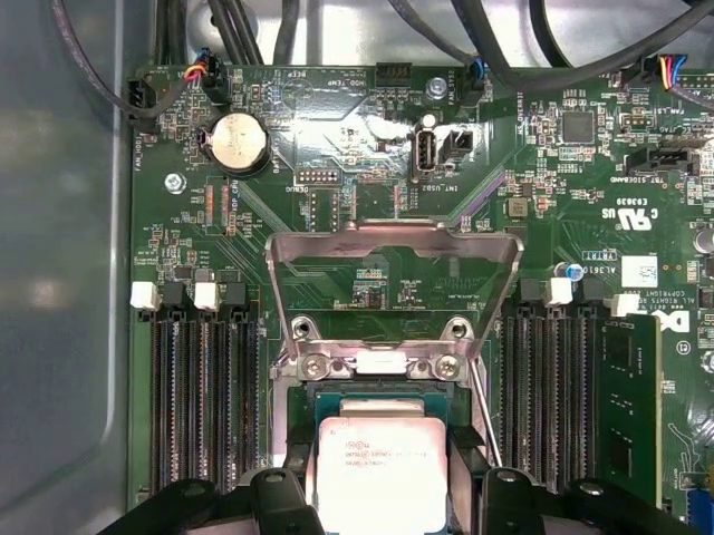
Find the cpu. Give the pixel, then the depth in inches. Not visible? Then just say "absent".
(383, 474), 6 inches
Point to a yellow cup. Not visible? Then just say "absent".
absent
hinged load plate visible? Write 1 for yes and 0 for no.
1
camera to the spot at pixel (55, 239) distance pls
Close to 5 inches.
